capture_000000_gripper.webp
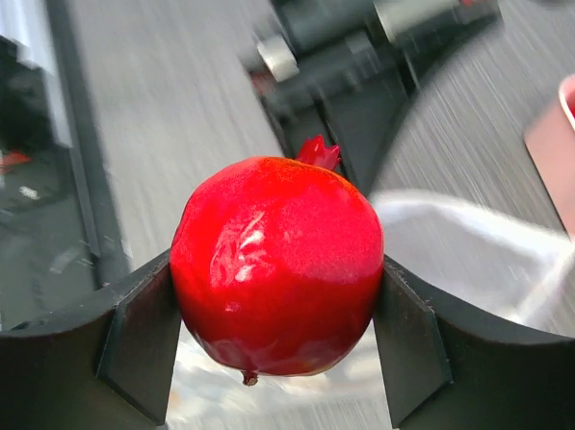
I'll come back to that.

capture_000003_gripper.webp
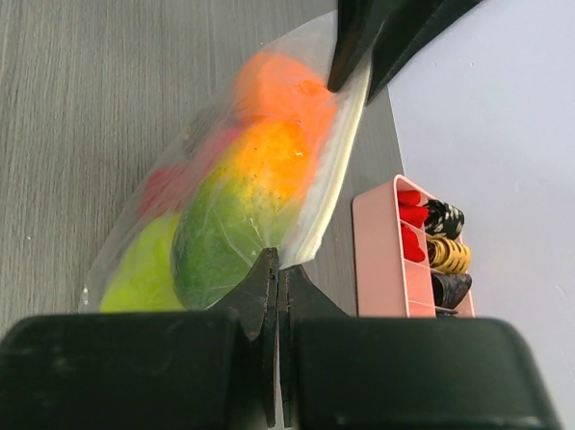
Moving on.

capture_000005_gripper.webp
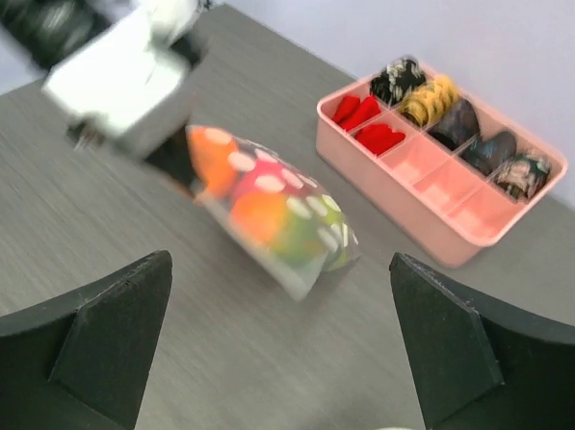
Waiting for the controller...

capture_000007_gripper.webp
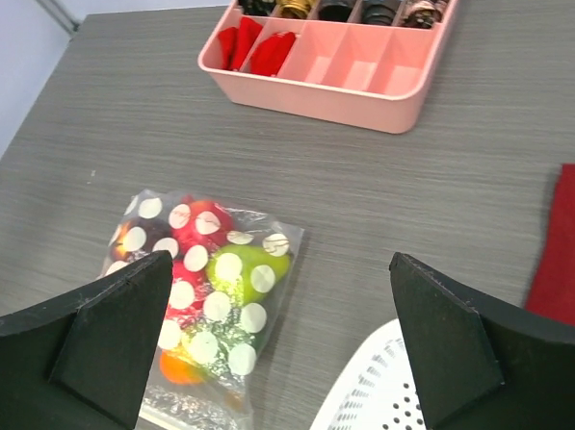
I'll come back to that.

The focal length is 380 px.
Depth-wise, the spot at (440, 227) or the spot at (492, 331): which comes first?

That's the spot at (492, 331).

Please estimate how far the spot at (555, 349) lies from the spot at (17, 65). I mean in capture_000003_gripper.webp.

I get 74 centimetres.

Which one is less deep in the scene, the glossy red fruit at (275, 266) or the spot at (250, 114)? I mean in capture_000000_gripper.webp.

Closer: the glossy red fruit at (275, 266)

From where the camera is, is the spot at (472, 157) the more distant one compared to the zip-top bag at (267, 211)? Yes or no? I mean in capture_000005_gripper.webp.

yes

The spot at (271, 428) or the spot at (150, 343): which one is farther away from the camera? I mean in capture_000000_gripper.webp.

The spot at (271, 428), it's more distant.

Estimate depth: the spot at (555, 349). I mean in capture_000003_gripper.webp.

56 centimetres.

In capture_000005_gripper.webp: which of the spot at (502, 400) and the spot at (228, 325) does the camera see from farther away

The spot at (228, 325).

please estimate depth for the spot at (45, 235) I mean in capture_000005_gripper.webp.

Roughly 48 centimetres from the viewpoint.

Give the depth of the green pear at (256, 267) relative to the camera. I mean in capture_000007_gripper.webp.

It's 40 centimetres away.

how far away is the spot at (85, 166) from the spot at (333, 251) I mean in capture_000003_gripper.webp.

Just about 33 centimetres.

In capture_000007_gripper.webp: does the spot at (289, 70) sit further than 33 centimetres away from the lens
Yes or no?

yes

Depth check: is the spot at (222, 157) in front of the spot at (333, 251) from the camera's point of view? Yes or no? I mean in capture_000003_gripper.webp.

yes

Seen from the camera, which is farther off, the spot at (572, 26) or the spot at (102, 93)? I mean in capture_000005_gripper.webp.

It's the spot at (572, 26).

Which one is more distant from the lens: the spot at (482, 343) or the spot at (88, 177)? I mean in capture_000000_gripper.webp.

the spot at (88, 177)

